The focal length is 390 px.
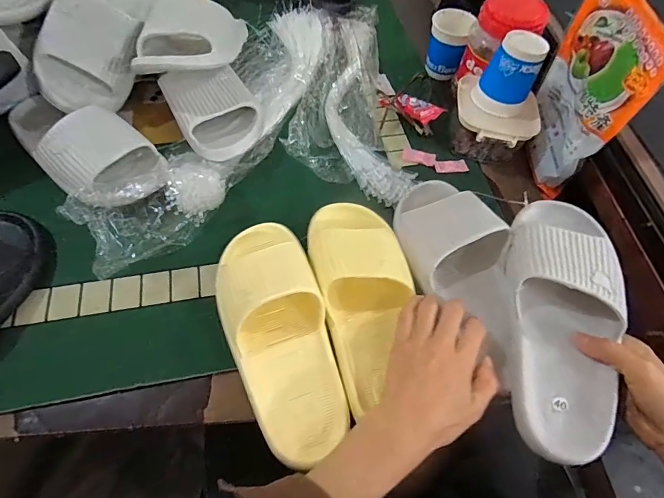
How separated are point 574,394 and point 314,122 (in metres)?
0.435

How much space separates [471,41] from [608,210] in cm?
30.0

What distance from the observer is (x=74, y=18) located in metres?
0.511

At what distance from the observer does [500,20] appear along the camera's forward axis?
0.515m

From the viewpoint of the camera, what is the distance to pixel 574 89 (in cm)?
50.1

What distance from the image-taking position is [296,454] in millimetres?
346

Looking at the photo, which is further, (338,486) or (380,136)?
(380,136)

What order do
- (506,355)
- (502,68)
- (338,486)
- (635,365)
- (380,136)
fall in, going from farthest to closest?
(380,136) → (502,68) → (506,355) → (635,365) → (338,486)

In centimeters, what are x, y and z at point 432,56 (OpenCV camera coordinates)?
(16.7, -31.9, 64.9)

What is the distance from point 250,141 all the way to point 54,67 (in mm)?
267

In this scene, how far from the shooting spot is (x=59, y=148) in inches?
17.40

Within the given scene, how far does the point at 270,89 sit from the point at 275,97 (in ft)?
0.074

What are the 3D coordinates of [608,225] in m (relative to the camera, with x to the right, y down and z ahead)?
(0.344, -0.029, 0.486)

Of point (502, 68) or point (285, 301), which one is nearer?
point (285, 301)

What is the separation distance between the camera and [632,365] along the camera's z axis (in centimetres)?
33.8

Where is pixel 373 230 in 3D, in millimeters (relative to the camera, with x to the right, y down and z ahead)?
(45, -20, 425)

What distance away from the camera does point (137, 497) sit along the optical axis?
0.689 metres

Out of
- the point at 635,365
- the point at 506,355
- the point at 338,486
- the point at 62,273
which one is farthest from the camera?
the point at 62,273

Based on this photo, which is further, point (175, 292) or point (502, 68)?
point (502, 68)

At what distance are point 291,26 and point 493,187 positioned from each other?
423 millimetres

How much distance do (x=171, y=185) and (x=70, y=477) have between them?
477 mm

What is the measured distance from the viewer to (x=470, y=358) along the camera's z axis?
35.5cm

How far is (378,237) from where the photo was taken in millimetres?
421
